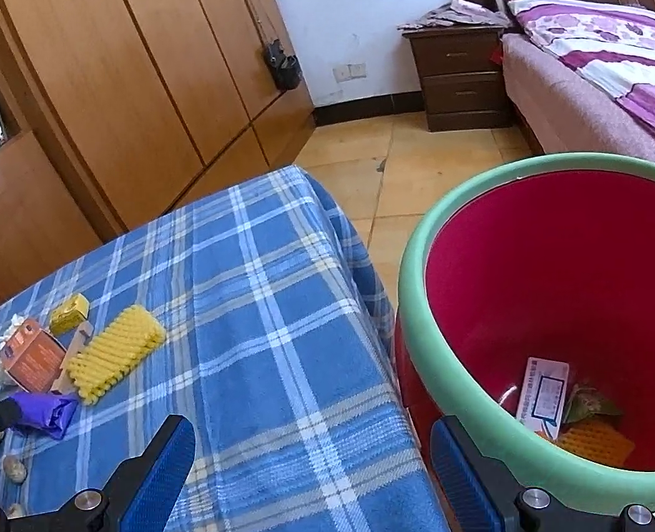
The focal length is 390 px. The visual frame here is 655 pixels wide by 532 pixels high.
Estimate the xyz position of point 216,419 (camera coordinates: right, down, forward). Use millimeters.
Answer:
(-60, 82, 190)

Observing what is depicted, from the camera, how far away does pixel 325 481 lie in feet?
0.491

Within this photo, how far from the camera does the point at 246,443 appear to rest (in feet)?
0.572

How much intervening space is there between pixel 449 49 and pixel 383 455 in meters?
1.784

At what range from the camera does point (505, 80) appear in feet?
4.630

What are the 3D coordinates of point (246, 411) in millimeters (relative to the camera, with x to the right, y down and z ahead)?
(-43, 76, 189)

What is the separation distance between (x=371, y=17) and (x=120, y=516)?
7.211 ft

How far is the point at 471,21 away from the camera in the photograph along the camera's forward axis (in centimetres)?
140.1

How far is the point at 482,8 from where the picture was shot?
4.678ft

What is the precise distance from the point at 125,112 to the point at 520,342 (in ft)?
3.245

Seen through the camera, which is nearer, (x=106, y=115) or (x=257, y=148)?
(x=106, y=115)

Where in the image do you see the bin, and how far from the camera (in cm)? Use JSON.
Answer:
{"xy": [605, 473], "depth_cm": 9.9}

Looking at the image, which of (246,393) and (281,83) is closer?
(246,393)

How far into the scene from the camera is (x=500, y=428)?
4.89 inches

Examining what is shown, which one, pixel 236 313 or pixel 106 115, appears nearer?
pixel 236 313

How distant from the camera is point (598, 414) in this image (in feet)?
0.963

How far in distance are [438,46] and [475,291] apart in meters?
1.618

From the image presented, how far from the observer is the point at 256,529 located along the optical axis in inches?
5.42
